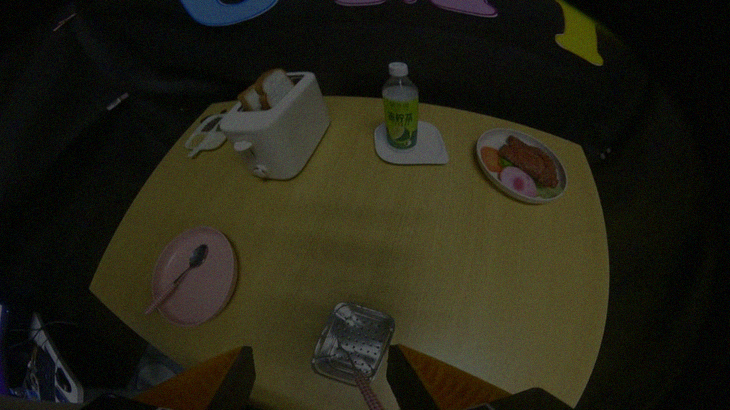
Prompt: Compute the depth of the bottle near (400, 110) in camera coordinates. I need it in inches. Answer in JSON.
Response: {"estimate_in": 17.1}

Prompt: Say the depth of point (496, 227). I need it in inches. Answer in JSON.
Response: {"estimate_in": 16.8}

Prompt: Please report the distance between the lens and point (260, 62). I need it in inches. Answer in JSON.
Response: {"estimate_in": 26.1}

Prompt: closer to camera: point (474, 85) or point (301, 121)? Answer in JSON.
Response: {"estimate": "point (301, 121)"}

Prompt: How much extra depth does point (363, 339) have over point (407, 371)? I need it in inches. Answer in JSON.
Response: {"estimate_in": 8.3}

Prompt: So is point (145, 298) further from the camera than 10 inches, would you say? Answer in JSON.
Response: {"estimate": true}

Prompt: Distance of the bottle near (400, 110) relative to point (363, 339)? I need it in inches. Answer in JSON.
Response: {"estimate_in": 16.0}

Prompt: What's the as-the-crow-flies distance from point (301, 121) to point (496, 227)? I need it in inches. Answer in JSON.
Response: {"estimate_in": 15.9}

